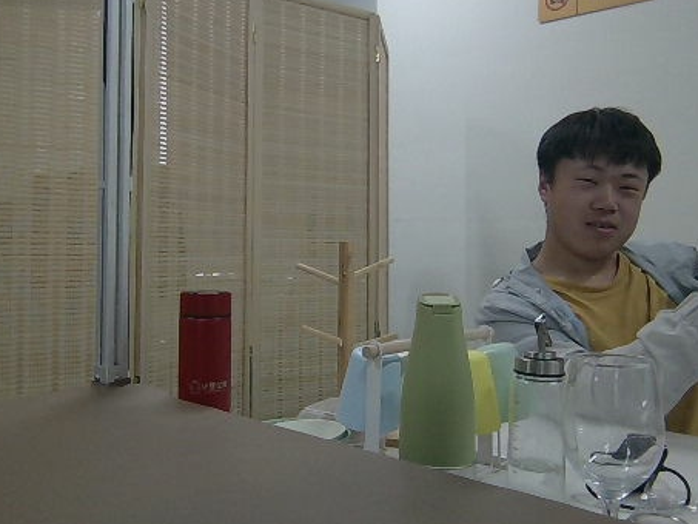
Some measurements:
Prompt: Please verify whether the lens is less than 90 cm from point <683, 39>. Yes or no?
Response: No.

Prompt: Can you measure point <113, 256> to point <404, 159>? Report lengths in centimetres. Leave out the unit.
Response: 213.2

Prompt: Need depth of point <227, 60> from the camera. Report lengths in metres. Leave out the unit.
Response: 1.681

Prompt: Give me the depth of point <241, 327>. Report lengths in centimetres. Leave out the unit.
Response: 175.1

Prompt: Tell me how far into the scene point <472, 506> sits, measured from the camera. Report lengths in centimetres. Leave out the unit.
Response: 50.1

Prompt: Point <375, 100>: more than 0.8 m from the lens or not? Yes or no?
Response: Yes.

